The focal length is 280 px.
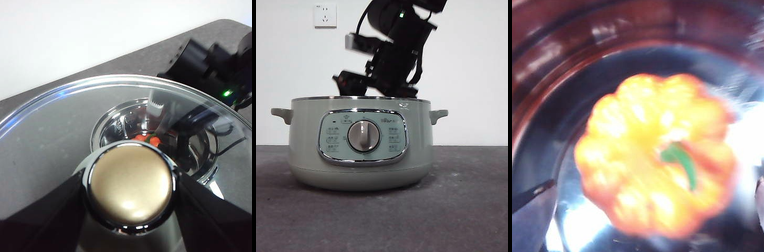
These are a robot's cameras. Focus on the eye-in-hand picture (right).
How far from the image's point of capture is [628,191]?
126 millimetres

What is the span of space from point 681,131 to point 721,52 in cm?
7.8

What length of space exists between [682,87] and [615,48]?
71 mm

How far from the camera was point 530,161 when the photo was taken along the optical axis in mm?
193

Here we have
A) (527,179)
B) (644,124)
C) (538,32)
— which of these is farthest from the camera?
(527,179)

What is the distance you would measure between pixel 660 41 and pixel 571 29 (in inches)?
2.17

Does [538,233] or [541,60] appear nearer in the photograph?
[538,233]

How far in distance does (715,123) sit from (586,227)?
11.6 centimetres

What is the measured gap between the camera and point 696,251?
17.6 cm

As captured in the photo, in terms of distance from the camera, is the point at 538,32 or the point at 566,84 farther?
the point at 566,84

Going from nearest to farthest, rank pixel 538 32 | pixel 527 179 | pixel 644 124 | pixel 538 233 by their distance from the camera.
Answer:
1. pixel 538 233
2. pixel 644 124
3. pixel 538 32
4. pixel 527 179

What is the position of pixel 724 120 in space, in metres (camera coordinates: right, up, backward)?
(0.040, 0.003, -0.130)

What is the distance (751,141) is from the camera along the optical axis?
18.2cm

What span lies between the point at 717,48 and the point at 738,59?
1.5cm

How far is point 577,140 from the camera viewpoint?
0.671ft

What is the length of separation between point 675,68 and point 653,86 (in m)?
0.054

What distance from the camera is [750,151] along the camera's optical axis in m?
0.182

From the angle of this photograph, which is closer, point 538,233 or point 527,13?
point 538,233

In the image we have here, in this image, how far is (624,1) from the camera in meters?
0.165

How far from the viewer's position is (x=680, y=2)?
164 mm

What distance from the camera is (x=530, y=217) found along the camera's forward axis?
106 mm

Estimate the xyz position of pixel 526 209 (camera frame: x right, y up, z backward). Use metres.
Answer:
(-0.039, -0.030, -0.103)

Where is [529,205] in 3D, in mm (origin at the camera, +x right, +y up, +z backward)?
(-39, -29, -105)
